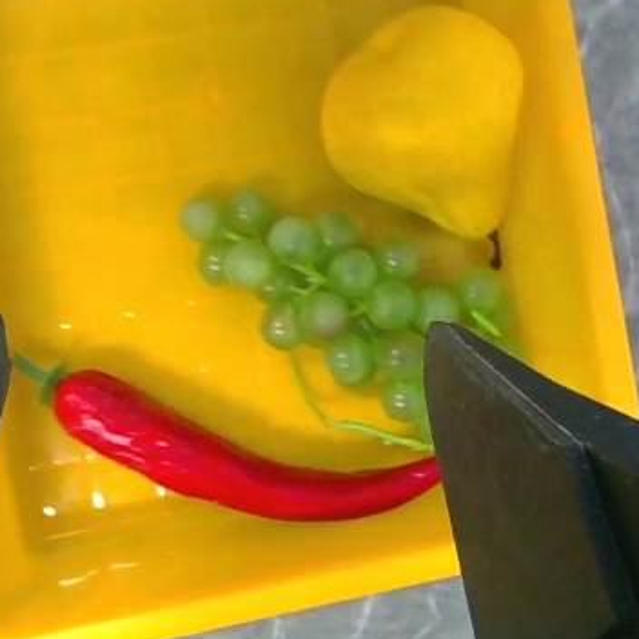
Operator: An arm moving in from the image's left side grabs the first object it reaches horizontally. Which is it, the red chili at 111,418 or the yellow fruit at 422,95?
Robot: The red chili.
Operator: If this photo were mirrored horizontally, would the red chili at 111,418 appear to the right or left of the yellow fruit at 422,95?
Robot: Right.
